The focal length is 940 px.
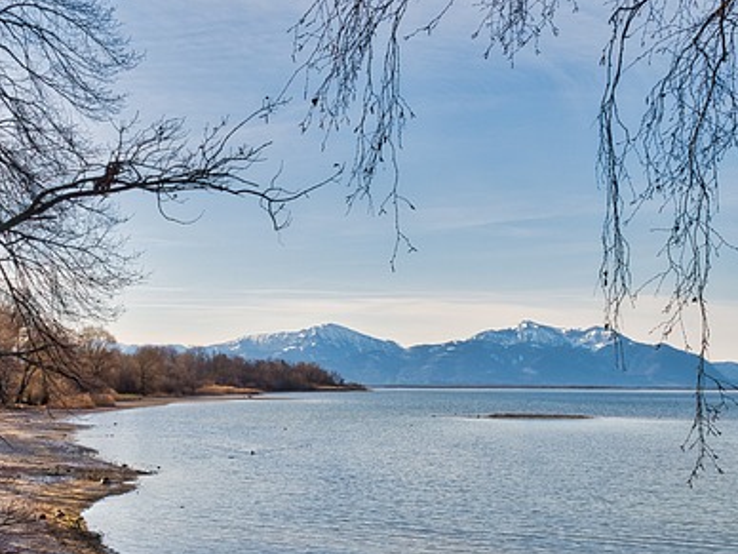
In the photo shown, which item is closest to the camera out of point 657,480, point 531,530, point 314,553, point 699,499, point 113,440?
point 314,553

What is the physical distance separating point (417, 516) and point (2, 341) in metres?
21.3

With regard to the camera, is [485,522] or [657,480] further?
[657,480]

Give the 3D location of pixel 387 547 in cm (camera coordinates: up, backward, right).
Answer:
(-673, -2339, 44)

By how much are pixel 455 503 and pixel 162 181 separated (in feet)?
88.1

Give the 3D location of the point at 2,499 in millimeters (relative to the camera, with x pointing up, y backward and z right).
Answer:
(-6207, -25380, -10204)

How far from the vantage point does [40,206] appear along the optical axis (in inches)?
309

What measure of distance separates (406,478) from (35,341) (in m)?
32.5

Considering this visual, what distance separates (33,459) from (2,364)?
3173cm

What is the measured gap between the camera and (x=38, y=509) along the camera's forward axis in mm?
24038

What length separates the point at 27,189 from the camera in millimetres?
9229

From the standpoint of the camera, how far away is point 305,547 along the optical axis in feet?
75.0

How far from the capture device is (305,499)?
105 ft

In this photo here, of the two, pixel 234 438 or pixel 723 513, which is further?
pixel 234 438

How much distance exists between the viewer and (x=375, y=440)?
6519cm

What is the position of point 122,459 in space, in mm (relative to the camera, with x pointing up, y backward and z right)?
(-8638, -43567, -11644)

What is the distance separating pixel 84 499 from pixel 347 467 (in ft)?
60.1

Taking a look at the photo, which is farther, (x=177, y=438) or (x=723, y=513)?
(x=177, y=438)

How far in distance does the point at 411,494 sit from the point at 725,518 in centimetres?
1052

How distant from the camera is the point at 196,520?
86.1ft

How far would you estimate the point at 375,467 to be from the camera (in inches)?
1773

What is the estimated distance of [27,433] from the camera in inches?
2313

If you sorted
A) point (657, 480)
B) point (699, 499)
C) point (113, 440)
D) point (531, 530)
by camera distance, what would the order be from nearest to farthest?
point (531, 530), point (699, 499), point (657, 480), point (113, 440)
